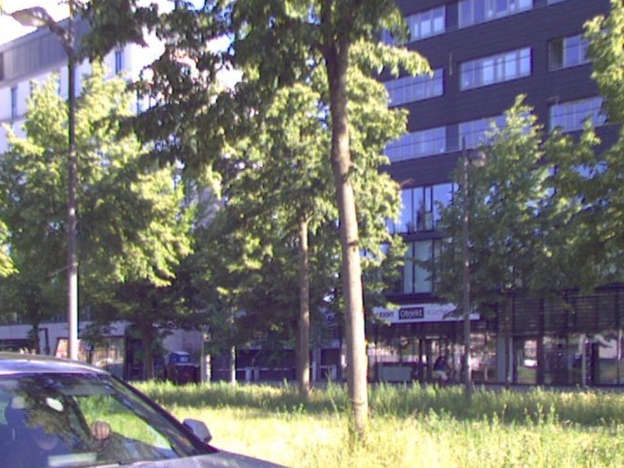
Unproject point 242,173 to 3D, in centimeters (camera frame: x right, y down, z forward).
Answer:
(-190, -157, 2523)

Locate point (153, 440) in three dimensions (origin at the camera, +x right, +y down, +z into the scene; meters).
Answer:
(-0.78, 0.99, 4.45)

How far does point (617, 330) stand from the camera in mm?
44717

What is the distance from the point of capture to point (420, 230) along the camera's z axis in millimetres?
55875

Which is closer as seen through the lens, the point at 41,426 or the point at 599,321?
the point at 41,426

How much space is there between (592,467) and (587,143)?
11.9 meters

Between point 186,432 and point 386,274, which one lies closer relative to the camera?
point 186,432

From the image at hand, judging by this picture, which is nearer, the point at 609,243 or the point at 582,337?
the point at 609,243

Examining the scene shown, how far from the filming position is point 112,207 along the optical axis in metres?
30.8

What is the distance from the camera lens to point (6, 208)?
33975 mm

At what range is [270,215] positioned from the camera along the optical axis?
84.1 feet

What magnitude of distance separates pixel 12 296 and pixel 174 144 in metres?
41.1

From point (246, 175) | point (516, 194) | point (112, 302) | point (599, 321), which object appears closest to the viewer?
point (246, 175)

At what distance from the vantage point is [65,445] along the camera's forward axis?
4.66 metres

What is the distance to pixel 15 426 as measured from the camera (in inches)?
180

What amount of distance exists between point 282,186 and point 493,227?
9202 mm

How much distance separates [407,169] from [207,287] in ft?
56.3

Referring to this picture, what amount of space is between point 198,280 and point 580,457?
37060 mm

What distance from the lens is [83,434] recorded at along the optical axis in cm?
432

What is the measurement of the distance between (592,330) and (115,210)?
25.7m

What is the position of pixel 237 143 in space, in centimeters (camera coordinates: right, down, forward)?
(-90, -104, 1122)

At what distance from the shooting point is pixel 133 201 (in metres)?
30.1

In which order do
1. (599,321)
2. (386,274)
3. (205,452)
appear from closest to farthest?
(205,452) < (386,274) < (599,321)
